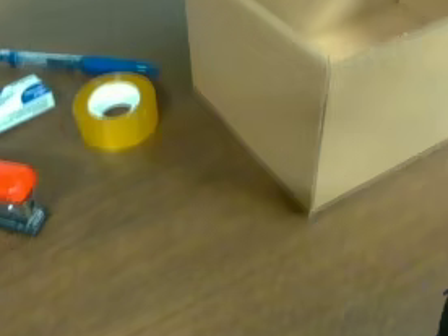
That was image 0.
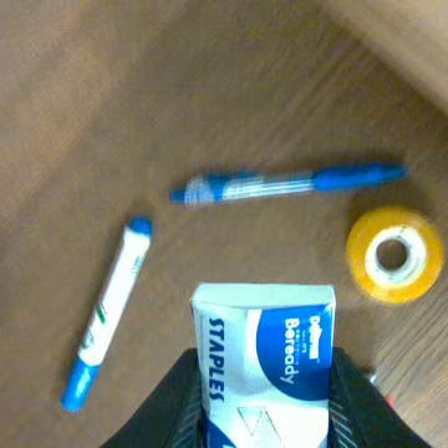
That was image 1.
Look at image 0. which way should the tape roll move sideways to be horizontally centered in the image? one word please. right
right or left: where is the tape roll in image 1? right
